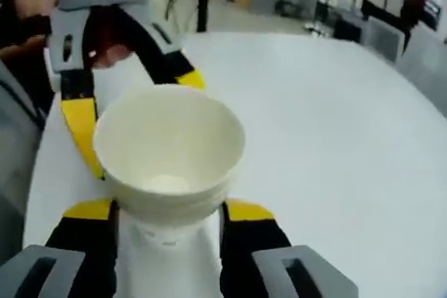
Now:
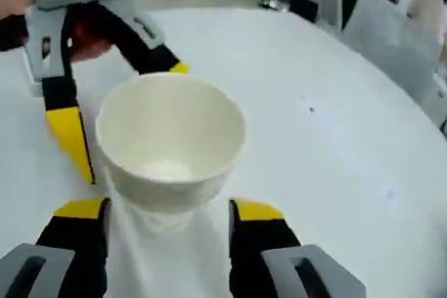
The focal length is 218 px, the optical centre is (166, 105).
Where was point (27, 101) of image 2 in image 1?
hidden
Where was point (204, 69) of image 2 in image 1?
[325, 97]
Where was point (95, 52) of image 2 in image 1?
moved
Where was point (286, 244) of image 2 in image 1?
on the gripper
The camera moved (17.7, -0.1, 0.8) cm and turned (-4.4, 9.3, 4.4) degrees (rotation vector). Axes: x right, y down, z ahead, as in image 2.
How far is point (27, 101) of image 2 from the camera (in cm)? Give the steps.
In image 1: hidden, so can't triangulate
Depth ≈ 28.1 cm
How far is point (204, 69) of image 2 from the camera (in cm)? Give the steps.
In image 1: (325, 97)
Lens distortion: too large to triangulate
Depth ≈ 37.0 cm
